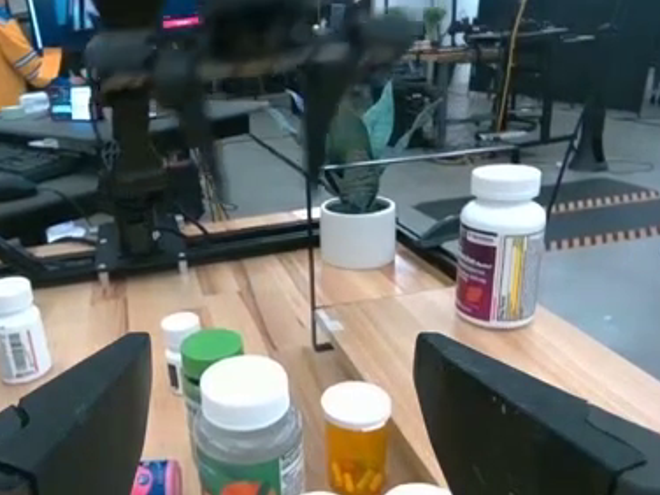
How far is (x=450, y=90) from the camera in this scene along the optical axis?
4.439m

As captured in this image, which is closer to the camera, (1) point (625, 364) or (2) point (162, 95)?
(2) point (162, 95)

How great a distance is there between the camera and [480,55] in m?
4.167

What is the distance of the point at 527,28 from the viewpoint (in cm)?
377.5

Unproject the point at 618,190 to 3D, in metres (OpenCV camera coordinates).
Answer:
(1.699, -0.339, 3.724)

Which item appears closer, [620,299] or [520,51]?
[620,299]

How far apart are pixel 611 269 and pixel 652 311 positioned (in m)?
0.388

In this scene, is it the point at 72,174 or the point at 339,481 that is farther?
the point at 72,174

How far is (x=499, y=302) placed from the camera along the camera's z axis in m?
0.495

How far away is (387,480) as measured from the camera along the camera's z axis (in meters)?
0.396

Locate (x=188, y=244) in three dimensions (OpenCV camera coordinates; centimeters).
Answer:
(-20.6, -0.4, 80.4)

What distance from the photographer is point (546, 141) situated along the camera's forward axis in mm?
3880

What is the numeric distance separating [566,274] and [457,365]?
8.983 feet

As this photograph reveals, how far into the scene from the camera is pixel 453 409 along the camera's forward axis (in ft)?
0.312

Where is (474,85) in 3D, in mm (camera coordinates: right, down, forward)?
(1042, -1200, 4450)

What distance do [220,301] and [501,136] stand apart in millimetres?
3737

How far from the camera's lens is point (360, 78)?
336mm

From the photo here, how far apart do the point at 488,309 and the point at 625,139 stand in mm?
4918

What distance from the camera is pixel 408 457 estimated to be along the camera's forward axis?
0.377 m

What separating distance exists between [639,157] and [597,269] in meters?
2.082

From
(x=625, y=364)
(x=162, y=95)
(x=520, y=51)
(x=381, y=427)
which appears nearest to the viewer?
(x=162, y=95)

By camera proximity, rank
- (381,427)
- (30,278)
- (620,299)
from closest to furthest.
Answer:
(381,427), (30,278), (620,299)

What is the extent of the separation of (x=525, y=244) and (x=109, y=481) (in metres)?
0.443
